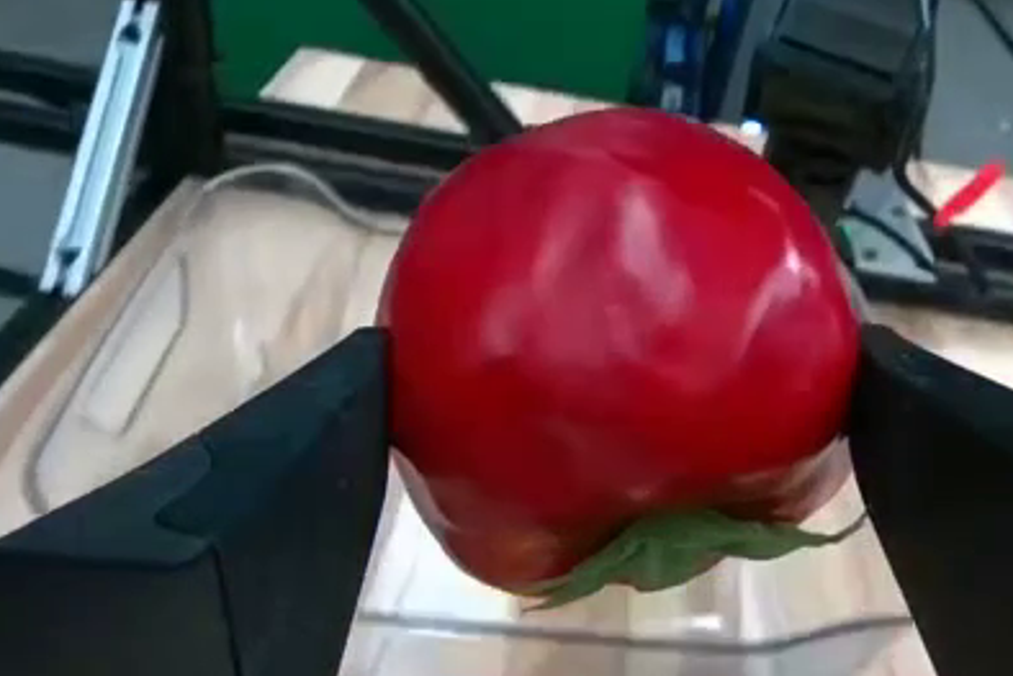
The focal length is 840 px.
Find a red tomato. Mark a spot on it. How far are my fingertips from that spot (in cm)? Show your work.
Where the fingertips would meet: pixel (641, 372), depth ≈ 10.9 cm
Red tomato: pixel (620, 340), depth ≈ 8.9 cm
Ahead = object depth - fingertip depth = 8.9 - 10.9 = -2.0 cm
Right of the fingertips ≈ -0.4 cm
Down from the fingertips ≈ -0.7 cm
Straight-line distance = √(ahead² + right² + down²) = √((-2.0)² + (-0.4)² + (-0.7)²) = 2.2 cm
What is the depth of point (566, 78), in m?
1.522
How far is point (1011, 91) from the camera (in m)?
2.905
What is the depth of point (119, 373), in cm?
36.7
